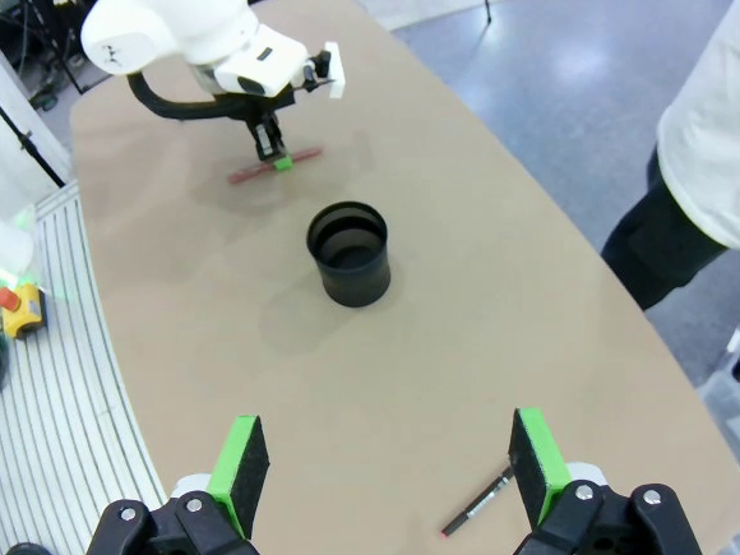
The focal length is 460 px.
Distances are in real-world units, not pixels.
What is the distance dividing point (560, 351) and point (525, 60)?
2014mm

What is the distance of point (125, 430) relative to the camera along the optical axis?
62.2 centimetres

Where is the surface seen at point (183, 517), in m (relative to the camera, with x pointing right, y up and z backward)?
(-0.041, -0.052, -0.085)

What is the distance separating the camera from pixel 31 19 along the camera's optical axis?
213.1 centimetres

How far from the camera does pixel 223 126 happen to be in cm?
68.3

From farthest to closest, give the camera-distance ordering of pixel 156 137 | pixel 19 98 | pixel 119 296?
pixel 19 98, pixel 156 137, pixel 119 296

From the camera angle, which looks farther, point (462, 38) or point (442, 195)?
point (462, 38)

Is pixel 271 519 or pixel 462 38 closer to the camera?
pixel 271 519

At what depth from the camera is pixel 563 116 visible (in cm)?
186.7

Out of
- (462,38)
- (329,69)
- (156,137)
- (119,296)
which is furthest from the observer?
(462,38)

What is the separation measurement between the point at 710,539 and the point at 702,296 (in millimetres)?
1409

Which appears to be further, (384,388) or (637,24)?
(637,24)

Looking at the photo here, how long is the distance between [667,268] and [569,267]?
1.289ft

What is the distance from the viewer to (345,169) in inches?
24.62

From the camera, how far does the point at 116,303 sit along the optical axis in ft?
1.856

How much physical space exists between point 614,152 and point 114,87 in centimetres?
185.8

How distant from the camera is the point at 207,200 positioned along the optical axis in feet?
2.042

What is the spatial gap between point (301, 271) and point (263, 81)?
0.235 m

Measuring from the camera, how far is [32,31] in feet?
7.242

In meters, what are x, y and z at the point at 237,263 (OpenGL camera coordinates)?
(-0.168, 0.018, -0.575)

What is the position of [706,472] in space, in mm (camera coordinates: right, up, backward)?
(400, -229, -411)

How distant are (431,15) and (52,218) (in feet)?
7.147

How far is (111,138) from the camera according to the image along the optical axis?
704 mm
